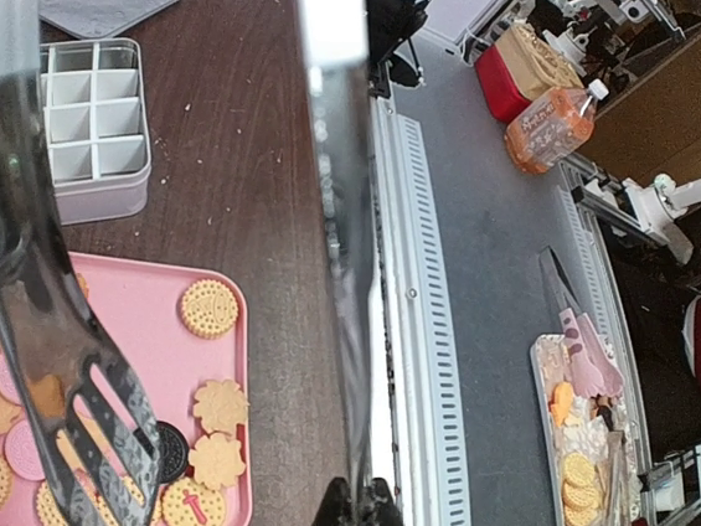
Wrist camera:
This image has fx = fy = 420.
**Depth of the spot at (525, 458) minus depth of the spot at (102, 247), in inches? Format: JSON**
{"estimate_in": 4.1}

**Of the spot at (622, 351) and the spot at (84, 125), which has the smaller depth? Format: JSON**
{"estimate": "spot at (84, 125)"}

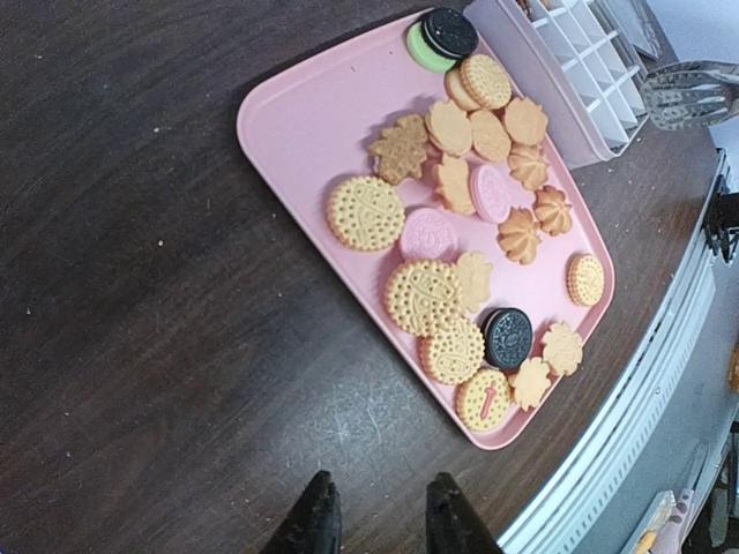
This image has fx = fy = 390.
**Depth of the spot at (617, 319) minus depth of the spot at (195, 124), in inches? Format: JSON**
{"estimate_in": 6.1}

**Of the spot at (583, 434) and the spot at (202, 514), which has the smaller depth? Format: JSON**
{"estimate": "spot at (202, 514)"}

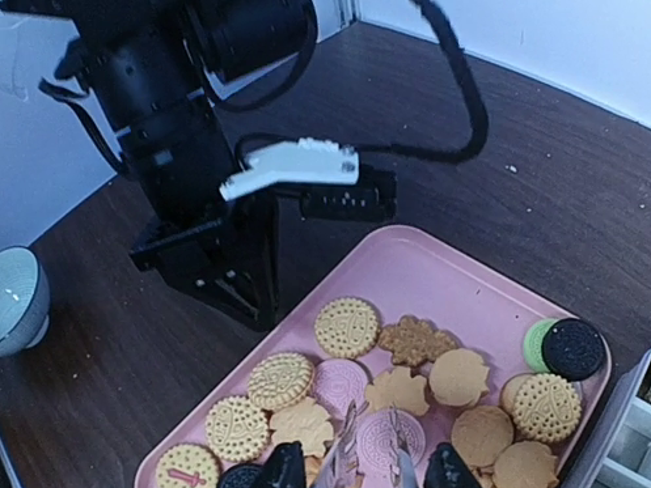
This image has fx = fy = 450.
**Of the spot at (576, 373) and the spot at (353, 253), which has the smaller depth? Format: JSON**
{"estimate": "spot at (576, 373)"}

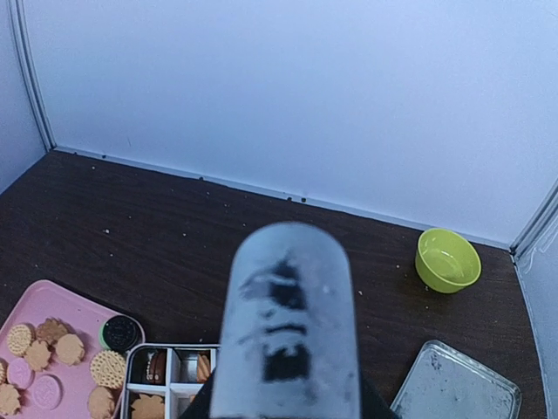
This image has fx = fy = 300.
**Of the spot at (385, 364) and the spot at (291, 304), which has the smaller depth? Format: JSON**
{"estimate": "spot at (291, 304)"}

